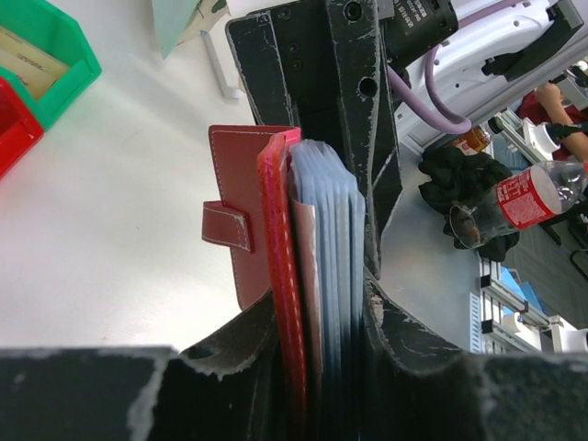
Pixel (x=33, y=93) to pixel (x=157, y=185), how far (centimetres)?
17 centimetres
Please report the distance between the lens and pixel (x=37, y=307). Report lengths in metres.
0.42 metres
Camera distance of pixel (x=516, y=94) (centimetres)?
79 centimetres
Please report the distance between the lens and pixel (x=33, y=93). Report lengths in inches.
19 inches
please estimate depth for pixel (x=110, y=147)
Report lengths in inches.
21 inches
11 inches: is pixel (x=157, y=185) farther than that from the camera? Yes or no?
yes
